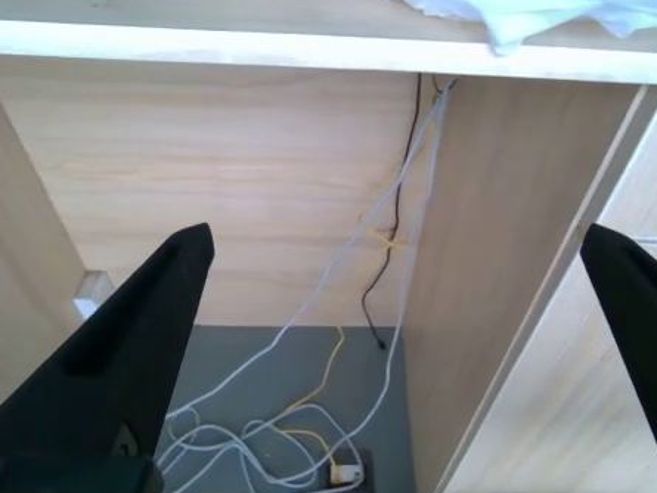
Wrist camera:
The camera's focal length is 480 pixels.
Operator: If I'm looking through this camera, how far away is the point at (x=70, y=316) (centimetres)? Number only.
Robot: 106.1
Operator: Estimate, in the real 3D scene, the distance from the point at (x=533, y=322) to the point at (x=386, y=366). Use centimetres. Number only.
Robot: 73.4
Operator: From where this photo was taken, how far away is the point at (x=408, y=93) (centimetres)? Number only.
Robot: 80.6
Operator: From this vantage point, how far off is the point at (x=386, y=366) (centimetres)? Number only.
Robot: 116.4
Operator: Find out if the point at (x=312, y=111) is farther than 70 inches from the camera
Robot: no
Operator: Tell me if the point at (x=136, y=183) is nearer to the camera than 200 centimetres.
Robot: yes
